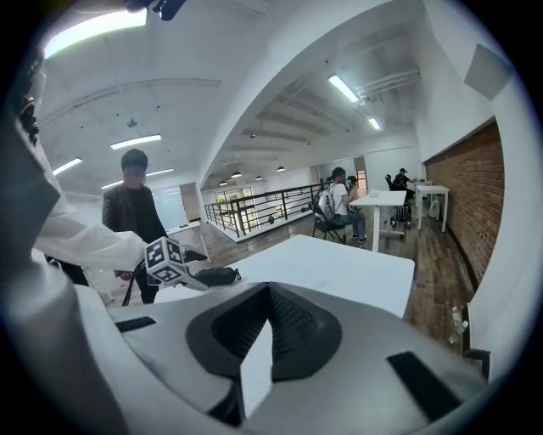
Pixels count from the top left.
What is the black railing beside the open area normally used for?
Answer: Keeping people from falling
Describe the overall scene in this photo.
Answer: A fisheye view shows a bright indoor workspace with white walls, white tables and a wood-look floor. A person in dark clothing stands on the left, while other people sit near tables in the background on the right. Part of a gripper fills the bottom of the view.
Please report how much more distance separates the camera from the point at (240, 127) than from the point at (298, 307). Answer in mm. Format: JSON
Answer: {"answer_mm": 1441}
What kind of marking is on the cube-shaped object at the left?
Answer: Black and white square marker patterns
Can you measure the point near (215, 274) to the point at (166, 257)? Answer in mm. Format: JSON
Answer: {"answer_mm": 232}
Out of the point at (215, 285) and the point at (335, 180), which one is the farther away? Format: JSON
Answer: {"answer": "point at (335, 180)"}
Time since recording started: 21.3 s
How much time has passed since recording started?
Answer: 21.3 s
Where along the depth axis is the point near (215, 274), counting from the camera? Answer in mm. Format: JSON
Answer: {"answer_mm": 407}
